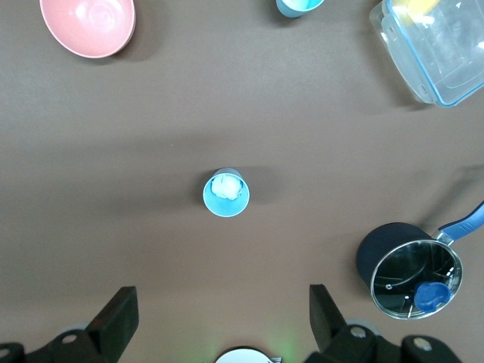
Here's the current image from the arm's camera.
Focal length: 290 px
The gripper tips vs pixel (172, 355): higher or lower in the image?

Higher.

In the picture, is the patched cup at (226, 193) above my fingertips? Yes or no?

Yes.

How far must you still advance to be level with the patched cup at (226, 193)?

About 37.6 centimetres.

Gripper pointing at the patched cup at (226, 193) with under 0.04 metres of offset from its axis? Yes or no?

Yes.

